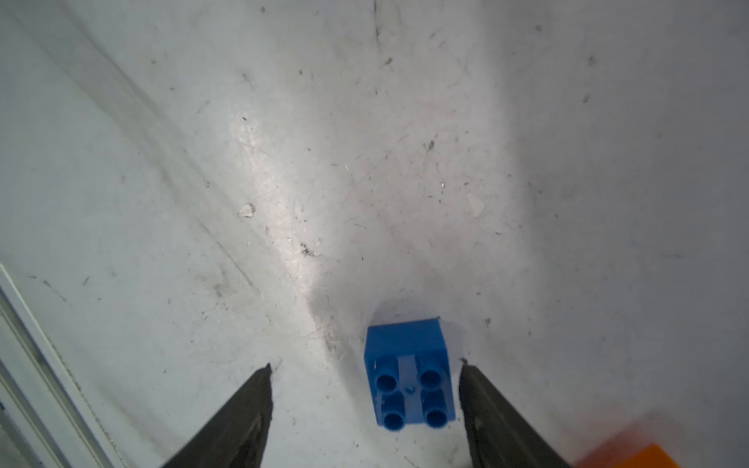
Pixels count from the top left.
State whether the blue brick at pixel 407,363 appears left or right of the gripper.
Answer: right
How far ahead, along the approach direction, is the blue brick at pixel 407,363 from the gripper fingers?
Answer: 0.6 cm
